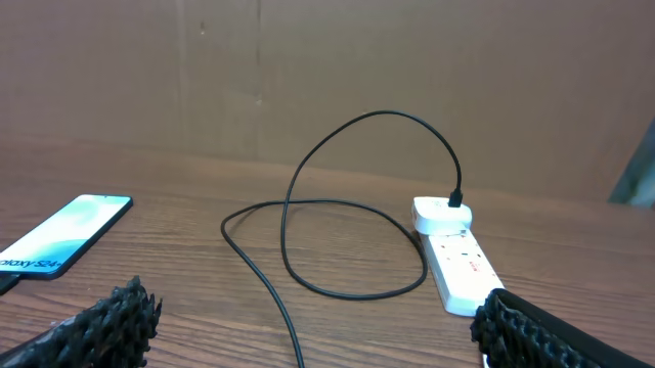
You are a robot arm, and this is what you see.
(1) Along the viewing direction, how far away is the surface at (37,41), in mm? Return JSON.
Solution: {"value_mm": 589}
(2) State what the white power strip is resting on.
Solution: The white power strip is resting on the wooden table.
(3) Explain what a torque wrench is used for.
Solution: A torque wrench is used to tighten a bolt or nut to a specific torque.
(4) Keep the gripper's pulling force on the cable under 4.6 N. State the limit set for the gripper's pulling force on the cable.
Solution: Under 4.6 N
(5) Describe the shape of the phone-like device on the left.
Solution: It is a flat rectangle with rounded corners.
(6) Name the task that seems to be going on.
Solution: Plugging in or unplugging a charging cable
